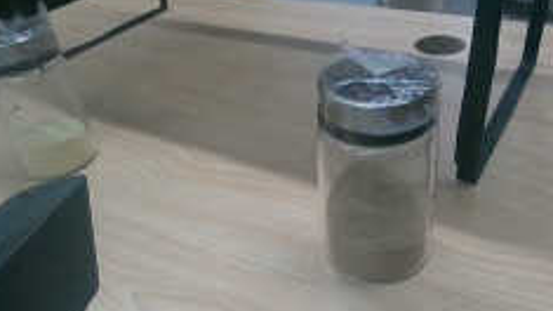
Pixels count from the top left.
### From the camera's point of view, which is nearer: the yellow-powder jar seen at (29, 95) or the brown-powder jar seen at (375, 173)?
the brown-powder jar

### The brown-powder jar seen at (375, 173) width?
about 6.1 centimetres

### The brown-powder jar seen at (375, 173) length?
about 12.8 centimetres

